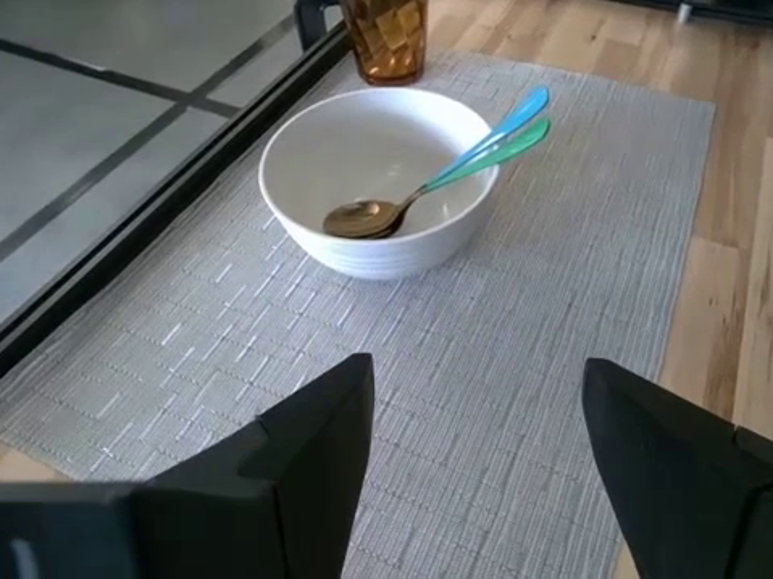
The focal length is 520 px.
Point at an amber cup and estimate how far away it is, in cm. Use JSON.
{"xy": [386, 21], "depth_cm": 50.0}
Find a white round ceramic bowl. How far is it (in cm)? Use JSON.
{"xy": [368, 142], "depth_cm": 40.7}
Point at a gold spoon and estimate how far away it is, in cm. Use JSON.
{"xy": [368, 218], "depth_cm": 38.9}
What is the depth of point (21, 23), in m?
2.99
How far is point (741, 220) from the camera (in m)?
0.42
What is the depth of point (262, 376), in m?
0.34
